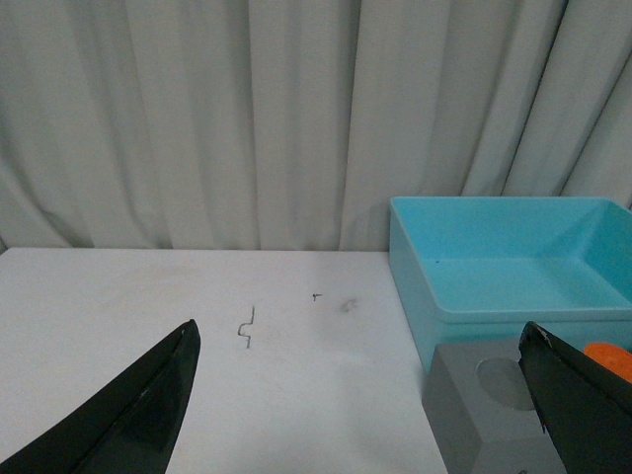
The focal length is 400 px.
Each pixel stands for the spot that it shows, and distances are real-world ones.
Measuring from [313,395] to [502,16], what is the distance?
45.4 cm

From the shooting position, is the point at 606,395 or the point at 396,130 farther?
the point at 396,130

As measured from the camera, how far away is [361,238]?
1.959 ft

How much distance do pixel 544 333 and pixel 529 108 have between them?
1.615ft

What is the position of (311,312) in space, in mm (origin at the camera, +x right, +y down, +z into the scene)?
(-5, 87, 492)

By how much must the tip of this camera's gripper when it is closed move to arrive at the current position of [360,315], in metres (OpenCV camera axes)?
(0.047, 0.069, 0.387)

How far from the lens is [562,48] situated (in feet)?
1.451

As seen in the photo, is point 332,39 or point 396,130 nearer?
point 332,39

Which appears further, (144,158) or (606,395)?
(144,158)

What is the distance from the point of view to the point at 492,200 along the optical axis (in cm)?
54.8

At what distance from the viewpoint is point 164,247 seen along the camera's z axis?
613 millimetres

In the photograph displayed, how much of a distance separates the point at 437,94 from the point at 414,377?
0.326m

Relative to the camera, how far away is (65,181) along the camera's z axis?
0.539m

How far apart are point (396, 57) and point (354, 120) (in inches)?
3.27

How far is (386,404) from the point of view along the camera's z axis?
0.381m

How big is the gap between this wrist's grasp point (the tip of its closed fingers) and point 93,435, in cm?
6.0

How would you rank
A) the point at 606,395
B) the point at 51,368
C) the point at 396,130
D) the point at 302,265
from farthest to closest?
1. the point at 302,265
2. the point at 396,130
3. the point at 51,368
4. the point at 606,395

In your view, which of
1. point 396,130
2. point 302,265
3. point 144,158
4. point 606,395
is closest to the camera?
point 606,395

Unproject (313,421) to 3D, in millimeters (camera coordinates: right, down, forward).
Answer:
(-2, 166, 365)

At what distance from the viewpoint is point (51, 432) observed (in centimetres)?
6.4

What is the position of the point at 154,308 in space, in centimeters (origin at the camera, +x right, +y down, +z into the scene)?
(-20.4, 8.3, 49.6)

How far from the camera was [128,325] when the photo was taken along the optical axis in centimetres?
47.0

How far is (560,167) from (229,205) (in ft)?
1.506

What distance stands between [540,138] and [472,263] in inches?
7.61

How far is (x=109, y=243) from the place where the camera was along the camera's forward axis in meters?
0.605

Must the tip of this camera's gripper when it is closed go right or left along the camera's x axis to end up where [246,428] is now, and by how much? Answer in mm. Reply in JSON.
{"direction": "left", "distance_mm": 72}

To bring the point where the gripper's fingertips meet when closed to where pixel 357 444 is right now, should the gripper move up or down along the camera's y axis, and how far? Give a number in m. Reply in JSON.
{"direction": "down", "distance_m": 0.157}
